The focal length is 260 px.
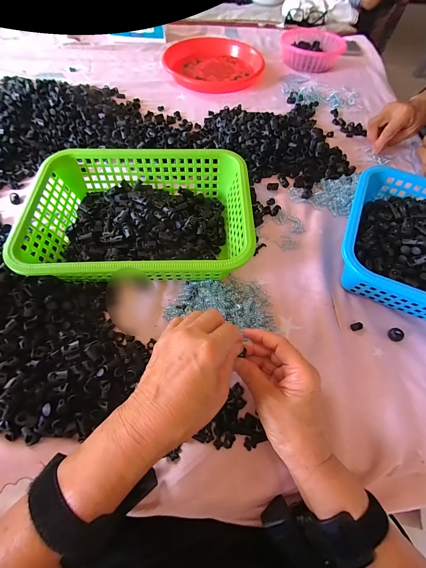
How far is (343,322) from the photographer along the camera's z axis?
0.356 meters

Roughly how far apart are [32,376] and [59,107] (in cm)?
50.1

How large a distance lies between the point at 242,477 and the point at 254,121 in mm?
569

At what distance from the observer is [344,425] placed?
298 mm

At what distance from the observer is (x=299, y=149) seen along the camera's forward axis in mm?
487

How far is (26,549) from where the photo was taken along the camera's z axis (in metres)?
0.161

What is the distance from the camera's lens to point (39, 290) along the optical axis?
0.326m

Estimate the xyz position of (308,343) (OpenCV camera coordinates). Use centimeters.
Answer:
(12.6, 7.9, 34.0)

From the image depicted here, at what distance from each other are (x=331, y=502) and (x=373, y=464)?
94 mm

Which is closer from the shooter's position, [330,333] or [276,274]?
[330,333]

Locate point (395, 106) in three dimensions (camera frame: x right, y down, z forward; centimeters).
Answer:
(34.2, -33.4, 48.2)

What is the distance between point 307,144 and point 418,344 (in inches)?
15.27

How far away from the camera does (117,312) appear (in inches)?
13.84

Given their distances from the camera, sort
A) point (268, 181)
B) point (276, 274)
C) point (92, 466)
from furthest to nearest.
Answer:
1. point (268, 181)
2. point (276, 274)
3. point (92, 466)

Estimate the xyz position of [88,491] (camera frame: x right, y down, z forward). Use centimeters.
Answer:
(-8.4, 14.0, 17.3)

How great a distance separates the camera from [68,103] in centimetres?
49.4

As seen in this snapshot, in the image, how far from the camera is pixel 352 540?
208 mm

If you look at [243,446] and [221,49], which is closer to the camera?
[243,446]

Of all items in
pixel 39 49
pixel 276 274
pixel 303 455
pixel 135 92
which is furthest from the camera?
pixel 39 49

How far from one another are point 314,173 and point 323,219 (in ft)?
0.347

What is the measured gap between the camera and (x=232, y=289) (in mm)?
364

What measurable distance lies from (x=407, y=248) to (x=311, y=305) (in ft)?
0.495

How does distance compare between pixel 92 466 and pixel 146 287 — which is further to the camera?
pixel 146 287
